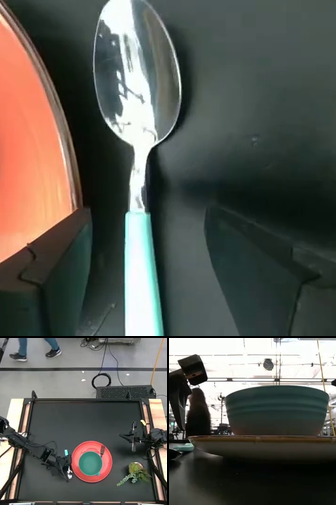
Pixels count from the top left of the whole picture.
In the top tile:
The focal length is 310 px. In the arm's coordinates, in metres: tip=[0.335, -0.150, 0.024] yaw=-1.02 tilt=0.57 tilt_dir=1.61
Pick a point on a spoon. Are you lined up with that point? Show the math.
Spoon: at (138, 82)
Going straight down, the gripper lands at: (167, 213)
Gap right in the picture ≈ -0.007 m
Gap up in the picture ≈ 0.051 m
Picture right, in the arm's axes = (cos(yaw), sin(yaw)) = (cos(-1.02), sin(-1.02)) = (0.523, -0.852)
Picture up, in the arm's axes = (-sin(yaw), cos(yaw)) = (0.852, 0.523)
Move = gap right × picture right + gap up × picture up = -0.007 × (0.523, -0.852) + 0.051 × (0.852, 0.523) = (0.040, 0.033) m
Target = tip + move = (0.335, -0.150) + (0.040, 0.033) = (0.375, -0.117) m
Distance to move = √(0.040² + 0.033²) = 0.052 m
Lined up (within 0.02 m)? 0.052 ≥ 0.02, so no
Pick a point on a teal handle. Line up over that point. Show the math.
Teal handle: at (139, 270)
Going straight down, the gripper lands at: (167, 213)
Gap right in the picture ≈ -0.008 m
Gap up in the picture ≈ -0.022 m
Picture right, in the arm's axes = (cos(yaw), sin(yaw)) = (cos(-1.02), sin(-1.02)) = (0.523, -0.852)
Picture up, in the arm's axes = (-sin(yaw), cos(yaw)) = (0.852, 0.523)
Move = gap right × picture right + gap up × picture up = -0.008 × (0.523, -0.852) + (-0.022) × (0.852, 0.523) = (-0.023, -0.005) m
Target = tip + move = (0.335, -0.150) + (-0.023, -0.005) = (0.312, -0.155) m
Distance to move = √((-0.023)² + (-0.005)²) = 0.024 m
Lined up before moving (within 0.02 m)? 0.024 ≥ 0.02, so no
